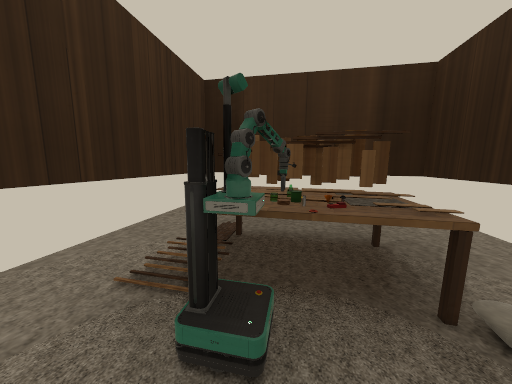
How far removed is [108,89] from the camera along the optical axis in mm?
2011

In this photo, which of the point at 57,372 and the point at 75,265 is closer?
the point at 57,372

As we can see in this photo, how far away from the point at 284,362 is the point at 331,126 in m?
3.535

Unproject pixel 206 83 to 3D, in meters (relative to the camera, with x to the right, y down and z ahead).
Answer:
(-0.997, -2.185, 3.995)

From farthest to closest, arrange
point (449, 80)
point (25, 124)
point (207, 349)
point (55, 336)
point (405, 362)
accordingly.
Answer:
point (449, 80), point (25, 124), point (55, 336), point (405, 362), point (207, 349)

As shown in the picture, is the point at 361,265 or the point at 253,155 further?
the point at 253,155

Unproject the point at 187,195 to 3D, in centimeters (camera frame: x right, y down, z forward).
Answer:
(-36.8, 1.9, 106.7)

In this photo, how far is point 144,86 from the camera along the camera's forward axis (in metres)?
2.474

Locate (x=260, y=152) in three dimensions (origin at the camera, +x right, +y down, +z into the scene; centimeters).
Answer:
(7.4, -64.7, 324.7)

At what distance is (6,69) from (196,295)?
1924mm

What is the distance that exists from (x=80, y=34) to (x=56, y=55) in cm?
34.2

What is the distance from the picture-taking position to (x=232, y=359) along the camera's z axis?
1022mm

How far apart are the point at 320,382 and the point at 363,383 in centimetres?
22.0

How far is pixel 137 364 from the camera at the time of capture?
1099 mm

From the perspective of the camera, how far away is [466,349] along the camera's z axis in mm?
1212

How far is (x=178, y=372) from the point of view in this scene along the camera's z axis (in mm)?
1060

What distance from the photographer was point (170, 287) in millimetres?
1718

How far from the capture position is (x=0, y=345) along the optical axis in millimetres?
1203

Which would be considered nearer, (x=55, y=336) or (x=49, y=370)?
(x=49, y=370)

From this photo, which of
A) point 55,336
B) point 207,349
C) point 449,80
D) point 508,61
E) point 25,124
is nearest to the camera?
point 207,349

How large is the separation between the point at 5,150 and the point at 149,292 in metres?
1.421

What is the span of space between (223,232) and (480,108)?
3704 millimetres

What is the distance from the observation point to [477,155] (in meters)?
2.418
